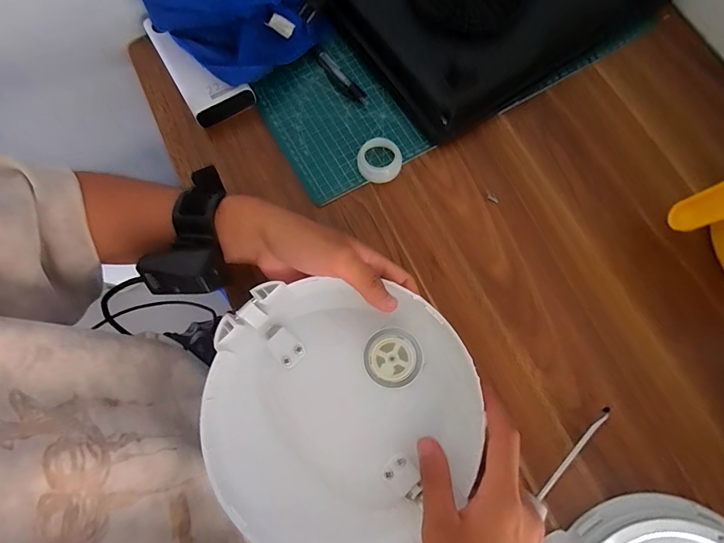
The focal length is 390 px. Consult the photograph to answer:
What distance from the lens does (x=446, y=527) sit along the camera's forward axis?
239 millimetres

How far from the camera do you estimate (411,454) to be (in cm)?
29.1

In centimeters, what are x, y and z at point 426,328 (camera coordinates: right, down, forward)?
(5.4, 4.7, 32.1)

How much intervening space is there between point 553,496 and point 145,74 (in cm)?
58.5

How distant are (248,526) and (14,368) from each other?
7.18 inches

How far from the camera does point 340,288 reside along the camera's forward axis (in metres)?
0.329

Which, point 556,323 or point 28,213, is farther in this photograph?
point 556,323

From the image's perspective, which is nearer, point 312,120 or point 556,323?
point 556,323

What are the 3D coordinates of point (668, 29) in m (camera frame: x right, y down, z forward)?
(0.355, -0.281, 0.449)

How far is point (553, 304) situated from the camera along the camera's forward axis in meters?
0.373

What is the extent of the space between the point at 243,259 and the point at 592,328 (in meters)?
0.326

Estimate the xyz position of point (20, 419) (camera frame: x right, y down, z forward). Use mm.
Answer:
(-190, 82, 215)

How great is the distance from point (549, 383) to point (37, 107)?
661 millimetres

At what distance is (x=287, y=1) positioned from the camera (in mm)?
414

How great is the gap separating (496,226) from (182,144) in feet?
1.131

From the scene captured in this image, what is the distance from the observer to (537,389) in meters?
0.347

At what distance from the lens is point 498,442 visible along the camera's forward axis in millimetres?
256

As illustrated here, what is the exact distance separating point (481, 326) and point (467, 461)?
124 millimetres

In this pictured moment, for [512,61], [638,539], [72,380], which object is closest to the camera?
[72,380]

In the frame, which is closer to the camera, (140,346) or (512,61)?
(140,346)

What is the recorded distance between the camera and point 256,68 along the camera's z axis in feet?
1.316

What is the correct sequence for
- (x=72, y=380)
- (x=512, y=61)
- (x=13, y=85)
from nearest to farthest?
(x=72, y=380), (x=512, y=61), (x=13, y=85)

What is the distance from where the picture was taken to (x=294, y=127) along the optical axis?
418 millimetres
